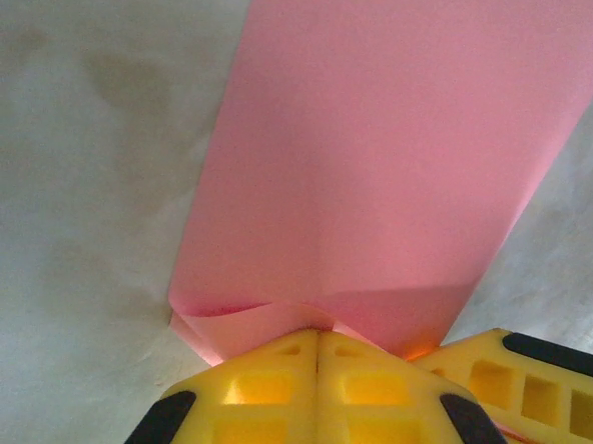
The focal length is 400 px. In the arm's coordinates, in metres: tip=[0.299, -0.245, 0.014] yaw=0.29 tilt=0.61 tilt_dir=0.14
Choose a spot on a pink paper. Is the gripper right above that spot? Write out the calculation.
Pink paper: pixel (404, 101)
Where the gripper would land: (313, 346)
Offset right in the image ~ 0.020 m
Offset up in the image ~ 0.056 m
Image right, in the arm's axes = (cos(yaw), sin(yaw)) = (cos(0.29), sin(0.29)) = (0.958, 0.286)
Image up, in the arm's axes = (-sin(yaw), cos(yaw)) = (-0.286, 0.958)
Move = offset right * image right + offset up * image up = 0.020 * (0.958, 0.286) + 0.056 * (-0.286, 0.958) = (0.003, 0.059) m
Goal = tip + move = (0.299, -0.245) + (0.003, 0.059) = (0.302, -0.186) m
Length of the move = sqrt(0.003**2 + 0.059**2) = 0.059 m
Lined up (within 0.02 m)? 0.059 >= 0.02, so no
